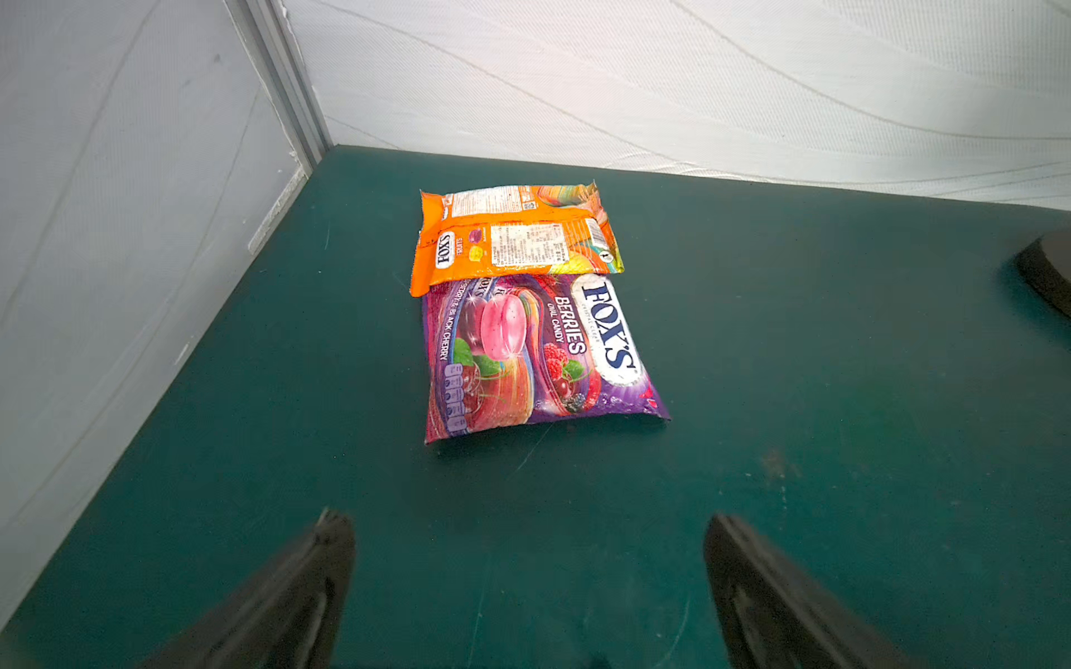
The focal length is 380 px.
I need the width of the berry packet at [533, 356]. I'd say 13.6 cm.
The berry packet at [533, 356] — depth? About 24.1 cm.
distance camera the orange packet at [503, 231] 30.7 cm, roughly.
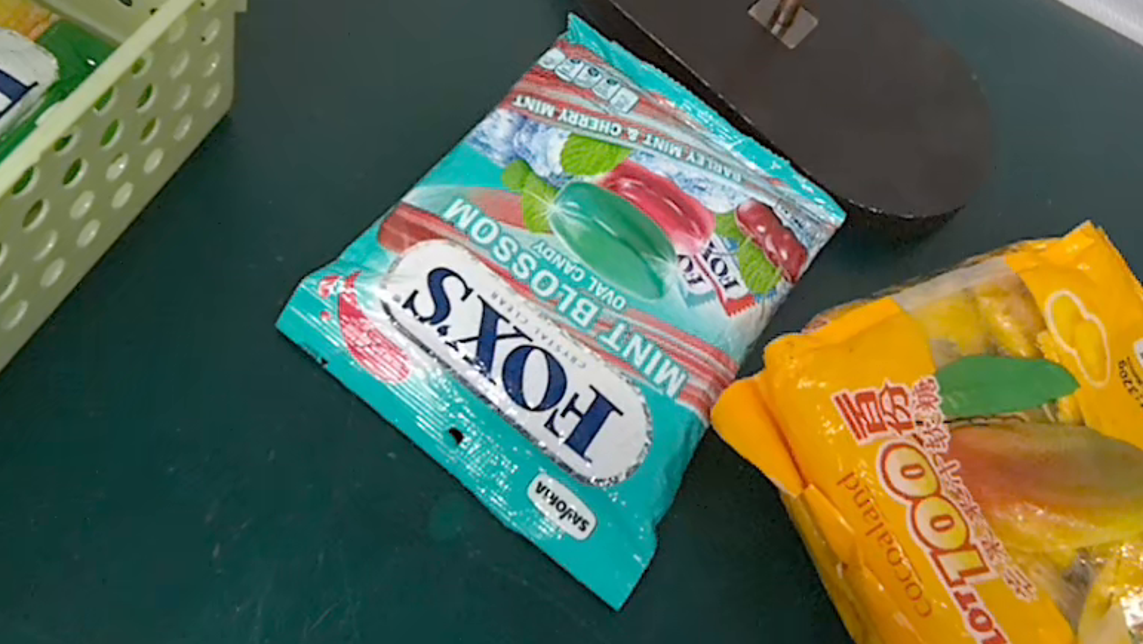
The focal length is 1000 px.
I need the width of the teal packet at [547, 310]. I'd say 12.6 cm.
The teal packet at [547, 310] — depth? About 34.2 cm.
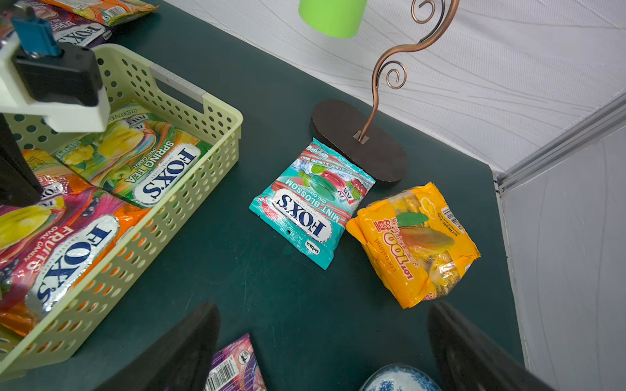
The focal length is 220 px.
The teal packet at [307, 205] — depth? About 33.5 cm.
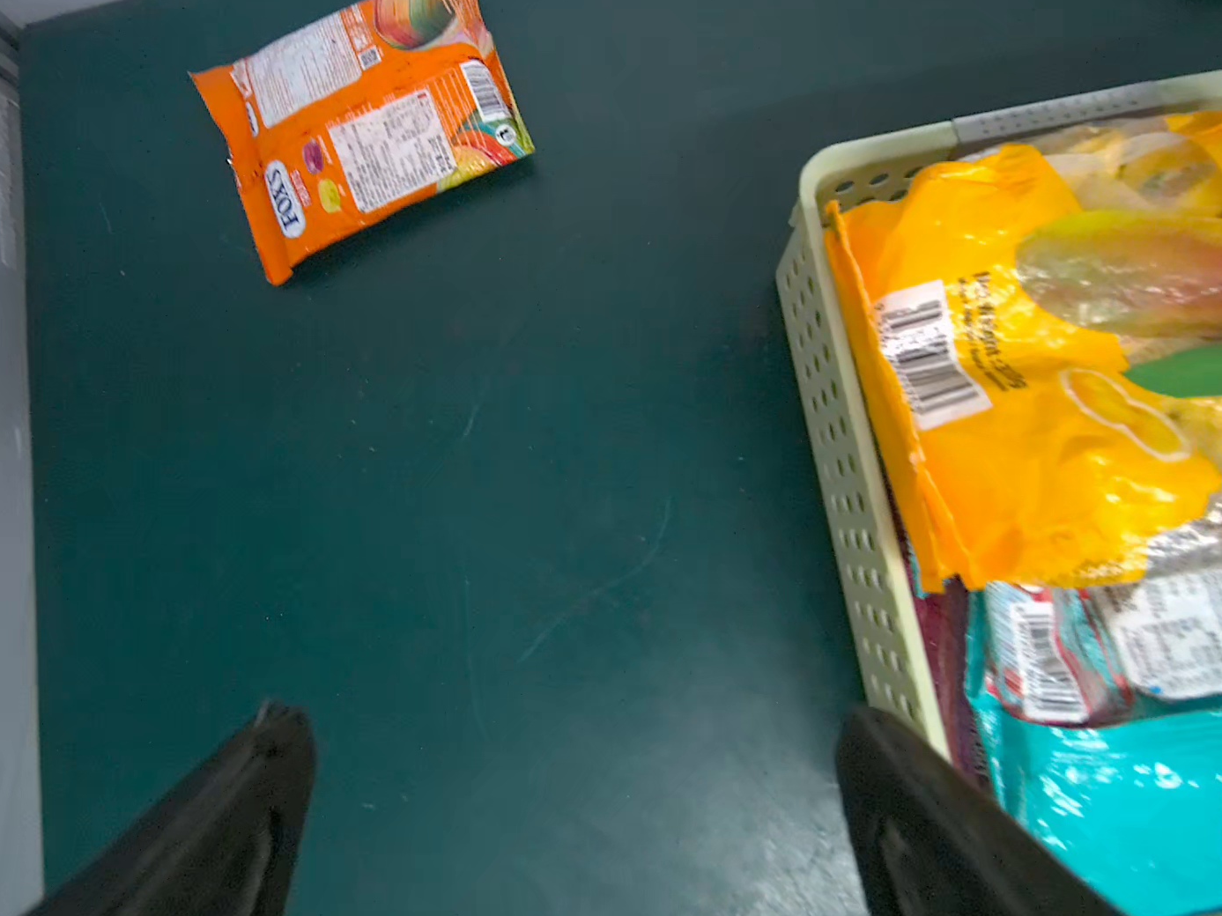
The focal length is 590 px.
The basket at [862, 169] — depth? About 24.1 cm.
